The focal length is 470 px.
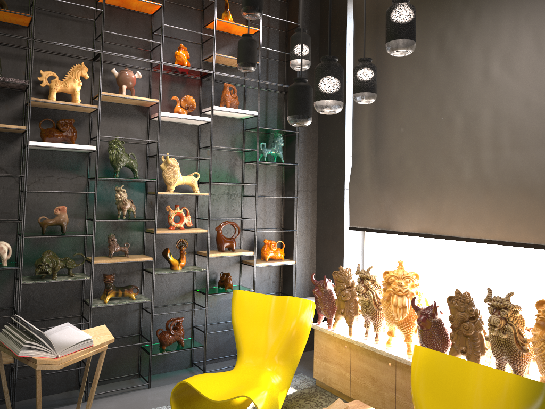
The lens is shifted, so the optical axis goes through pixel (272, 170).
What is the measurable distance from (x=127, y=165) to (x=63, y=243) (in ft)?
2.65

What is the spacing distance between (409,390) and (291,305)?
97cm

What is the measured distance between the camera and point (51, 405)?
355 centimetres

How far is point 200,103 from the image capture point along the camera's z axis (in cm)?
454

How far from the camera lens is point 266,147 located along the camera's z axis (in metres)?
4.95

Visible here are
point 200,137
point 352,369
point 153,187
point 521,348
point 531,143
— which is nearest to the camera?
point 521,348

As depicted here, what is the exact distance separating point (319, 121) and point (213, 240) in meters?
1.70

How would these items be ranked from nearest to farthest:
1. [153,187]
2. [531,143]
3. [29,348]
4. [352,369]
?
[29,348], [531,143], [352,369], [153,187]

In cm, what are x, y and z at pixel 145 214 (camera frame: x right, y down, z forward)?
(-114, 39, 419)

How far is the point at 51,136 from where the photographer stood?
361cm

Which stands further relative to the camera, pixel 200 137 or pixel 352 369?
pixel 200 137

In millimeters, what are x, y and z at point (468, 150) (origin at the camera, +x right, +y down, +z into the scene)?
(1494, -152, 3597)

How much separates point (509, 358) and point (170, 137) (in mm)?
3161

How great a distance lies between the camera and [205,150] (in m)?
4.56

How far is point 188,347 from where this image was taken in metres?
4.13

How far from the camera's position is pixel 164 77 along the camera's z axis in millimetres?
4353

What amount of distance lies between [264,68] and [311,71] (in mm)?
518

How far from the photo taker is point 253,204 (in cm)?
484

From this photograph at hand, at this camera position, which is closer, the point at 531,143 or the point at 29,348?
the point at 29,348

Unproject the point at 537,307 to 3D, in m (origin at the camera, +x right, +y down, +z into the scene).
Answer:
(1.39, 0.72, 2.47)

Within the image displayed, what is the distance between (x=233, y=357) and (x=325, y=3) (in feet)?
12.5

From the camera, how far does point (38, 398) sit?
2.89 m

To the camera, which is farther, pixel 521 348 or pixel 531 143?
pixel 531 143
